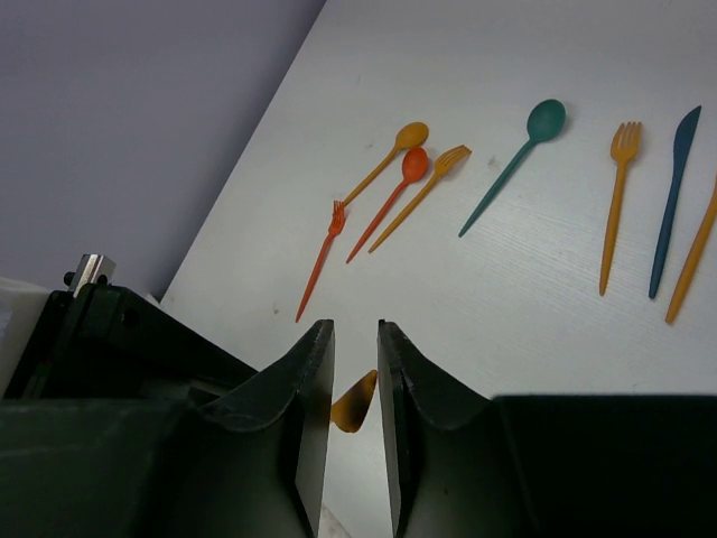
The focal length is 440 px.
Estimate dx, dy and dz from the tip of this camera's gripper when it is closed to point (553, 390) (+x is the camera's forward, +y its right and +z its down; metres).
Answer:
(0.252, 0.182, 0.092)

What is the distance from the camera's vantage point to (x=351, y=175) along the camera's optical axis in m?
0.633

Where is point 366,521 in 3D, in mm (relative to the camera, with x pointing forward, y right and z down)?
(464, 13, 270)

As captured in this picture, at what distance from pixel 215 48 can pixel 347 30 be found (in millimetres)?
227

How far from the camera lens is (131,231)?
0.777 meters

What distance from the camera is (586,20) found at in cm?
49.3

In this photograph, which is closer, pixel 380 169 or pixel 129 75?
pixel 380 169

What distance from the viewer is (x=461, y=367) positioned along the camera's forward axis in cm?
45.8

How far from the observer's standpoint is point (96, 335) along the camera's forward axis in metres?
0.158

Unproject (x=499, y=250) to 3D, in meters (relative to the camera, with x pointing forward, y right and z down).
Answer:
(0.472, 0.155, -0.018)

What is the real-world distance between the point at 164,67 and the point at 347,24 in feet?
1.027

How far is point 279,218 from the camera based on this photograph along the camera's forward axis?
2.285 feet

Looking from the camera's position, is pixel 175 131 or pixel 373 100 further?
pixel 175 131

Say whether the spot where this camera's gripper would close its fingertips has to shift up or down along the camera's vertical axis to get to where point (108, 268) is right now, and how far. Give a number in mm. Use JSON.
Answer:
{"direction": "up", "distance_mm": 20}

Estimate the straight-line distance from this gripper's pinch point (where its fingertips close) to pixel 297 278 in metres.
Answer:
0.491

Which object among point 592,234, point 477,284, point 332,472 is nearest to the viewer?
point 592,234

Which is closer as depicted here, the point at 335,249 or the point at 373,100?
the point at 335,249

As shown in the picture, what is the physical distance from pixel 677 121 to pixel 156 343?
0.477 meters

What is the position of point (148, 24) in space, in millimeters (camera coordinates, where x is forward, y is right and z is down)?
(667, -315, -371)

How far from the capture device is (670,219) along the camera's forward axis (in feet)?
1.266

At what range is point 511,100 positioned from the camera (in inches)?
20.42

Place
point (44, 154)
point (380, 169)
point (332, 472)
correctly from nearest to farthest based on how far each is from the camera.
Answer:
point (332, 472), point (380, 169), point (44, 154)

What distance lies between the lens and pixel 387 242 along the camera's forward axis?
0.561 m

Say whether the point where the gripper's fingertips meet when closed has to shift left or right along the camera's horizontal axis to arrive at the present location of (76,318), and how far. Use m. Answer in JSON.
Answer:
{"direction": "left", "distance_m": 0.103}

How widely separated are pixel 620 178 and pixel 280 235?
0.454 m

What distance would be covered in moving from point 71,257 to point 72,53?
1.035 feet

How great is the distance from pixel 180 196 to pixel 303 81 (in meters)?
0.304
